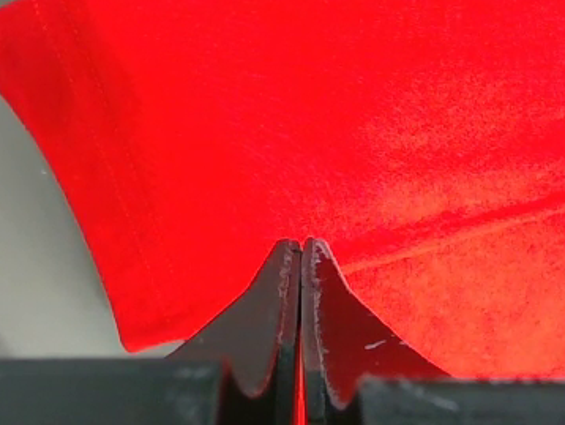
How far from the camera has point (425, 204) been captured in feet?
0.616

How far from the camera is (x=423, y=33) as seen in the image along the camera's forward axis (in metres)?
0.166

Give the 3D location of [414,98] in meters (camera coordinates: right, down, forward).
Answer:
(0.038, -0.033, 0.174)

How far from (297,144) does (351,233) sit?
33 mm

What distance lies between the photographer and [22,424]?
33 mm

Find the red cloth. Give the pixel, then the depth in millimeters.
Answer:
(494, 33), 166 millimeters

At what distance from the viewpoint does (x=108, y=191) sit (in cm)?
18.5

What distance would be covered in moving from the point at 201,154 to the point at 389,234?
0.063 meters

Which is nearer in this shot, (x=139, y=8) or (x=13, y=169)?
(x=139, y=8)

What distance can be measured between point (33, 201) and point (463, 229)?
0.134m

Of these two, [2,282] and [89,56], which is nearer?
[89,56]

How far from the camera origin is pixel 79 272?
20.4cm

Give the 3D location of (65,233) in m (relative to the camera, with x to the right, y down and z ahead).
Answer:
(-0.069, 0.006, 0.198)

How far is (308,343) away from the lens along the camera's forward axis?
8.6 cm

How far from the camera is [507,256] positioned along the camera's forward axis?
195 mm

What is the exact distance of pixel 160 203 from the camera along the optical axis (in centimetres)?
18.8

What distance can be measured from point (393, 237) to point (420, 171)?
0.076 ft

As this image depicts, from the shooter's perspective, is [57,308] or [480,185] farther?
[57,308]
